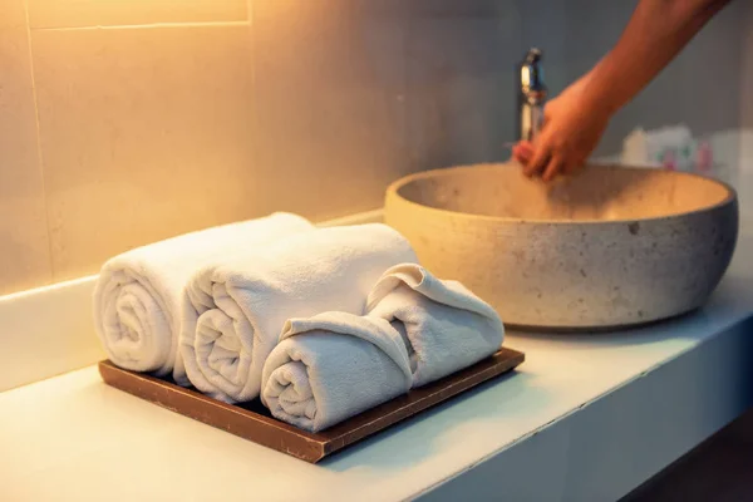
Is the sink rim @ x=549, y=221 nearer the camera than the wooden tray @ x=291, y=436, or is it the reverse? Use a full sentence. Looking at the sink rim @ x=549, y=221 and the wooden tray @ x=291, y=436, the camera sits closer to the wooden tray.
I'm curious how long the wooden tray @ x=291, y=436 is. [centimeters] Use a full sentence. A ruler laid along the wooden tray @ x=291, y=436 would read about 41 cm.
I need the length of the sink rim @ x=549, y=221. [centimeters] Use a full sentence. In the real world, the longest dimension of the sink rim @ x=549, y=221 is about 41 cm.
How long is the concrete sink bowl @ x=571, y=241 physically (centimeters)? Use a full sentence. Measured end to end, the concrete sink bowl @ x=571, y=241 is approximately 39 cm.
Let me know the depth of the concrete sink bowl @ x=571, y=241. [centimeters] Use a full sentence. In camera coordinates, the concrete sink bowl @ x=571, y=241 has a depth of 166 cm.
